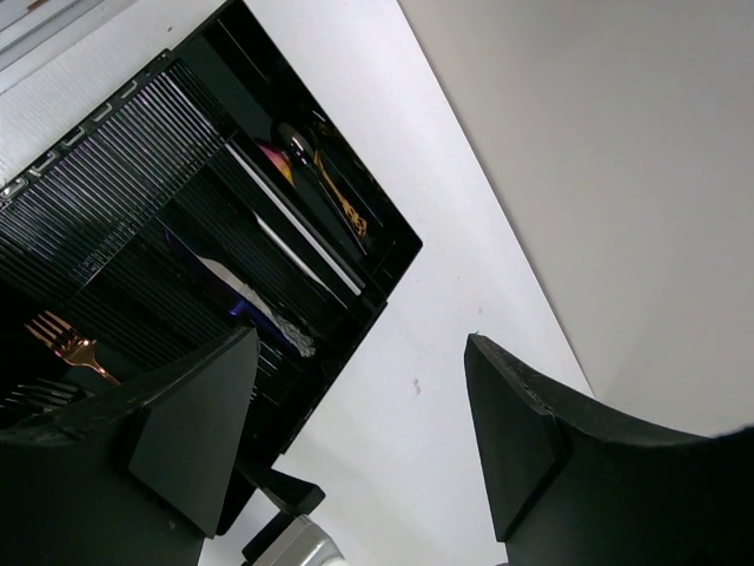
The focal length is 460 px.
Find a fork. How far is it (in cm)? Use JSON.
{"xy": [74, 348], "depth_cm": 38.3}
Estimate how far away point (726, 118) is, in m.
0.451
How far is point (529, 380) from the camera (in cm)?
9.9
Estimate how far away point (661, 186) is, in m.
0.551
